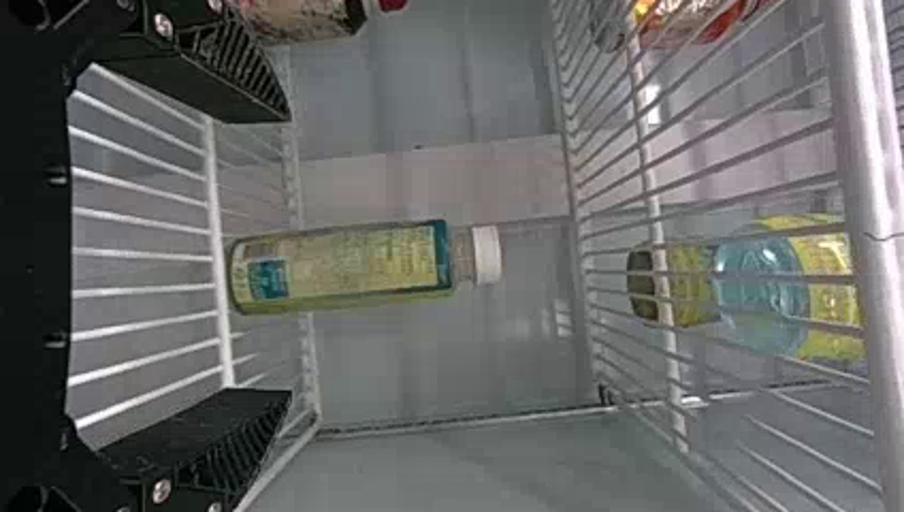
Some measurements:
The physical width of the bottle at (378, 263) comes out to 5 centimetres.
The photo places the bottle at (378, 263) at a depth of 29 centimetres.
